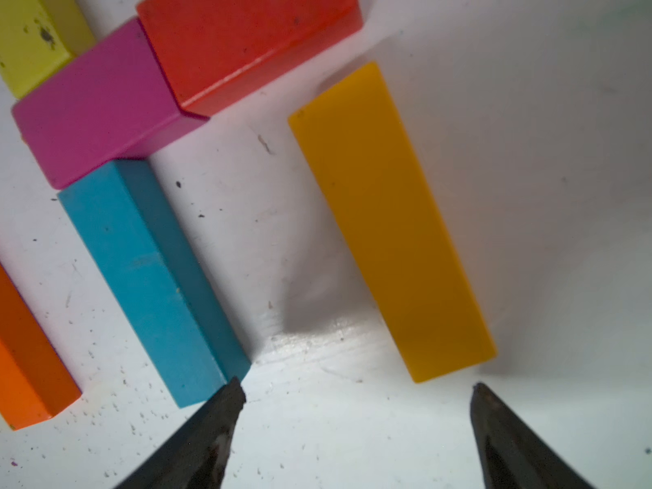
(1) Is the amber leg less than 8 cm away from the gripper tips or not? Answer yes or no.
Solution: yes
